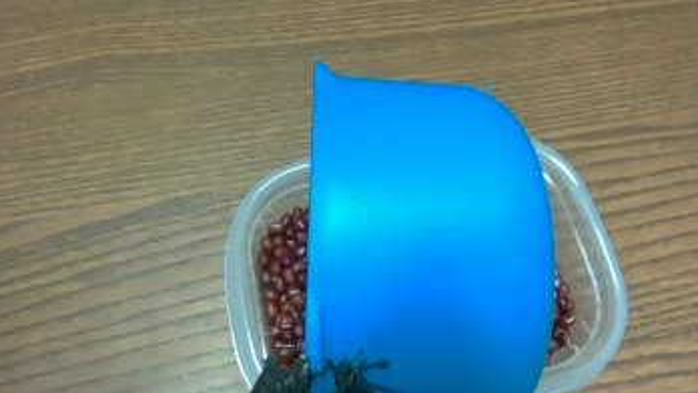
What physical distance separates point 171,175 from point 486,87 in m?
0.191

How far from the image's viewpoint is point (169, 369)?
315 millimetres

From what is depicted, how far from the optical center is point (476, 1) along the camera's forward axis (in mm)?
418

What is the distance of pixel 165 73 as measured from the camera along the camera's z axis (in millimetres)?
383

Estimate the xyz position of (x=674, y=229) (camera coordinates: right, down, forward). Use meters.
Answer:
(0.177, 0.018, 0.360)

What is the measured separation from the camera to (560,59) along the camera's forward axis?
0.403 m

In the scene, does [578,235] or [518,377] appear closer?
[518,377]

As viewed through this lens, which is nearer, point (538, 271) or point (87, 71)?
point (538, 271)

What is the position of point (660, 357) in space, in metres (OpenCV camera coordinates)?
(0.155, 0.080, 0.332)

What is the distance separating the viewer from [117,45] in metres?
0.389

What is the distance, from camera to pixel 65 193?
348 mm

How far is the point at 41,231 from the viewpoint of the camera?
0.339 m

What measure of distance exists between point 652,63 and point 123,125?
12.70 inches

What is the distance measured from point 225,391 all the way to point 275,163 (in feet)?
0.405

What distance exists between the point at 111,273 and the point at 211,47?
14.9 cm

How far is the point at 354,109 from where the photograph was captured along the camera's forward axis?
12.3 centimetres

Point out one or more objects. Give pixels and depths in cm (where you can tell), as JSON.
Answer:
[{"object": "blue scoop", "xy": [426, 259], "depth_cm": 10.8}, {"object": "clear tub", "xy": [600, 289]}]
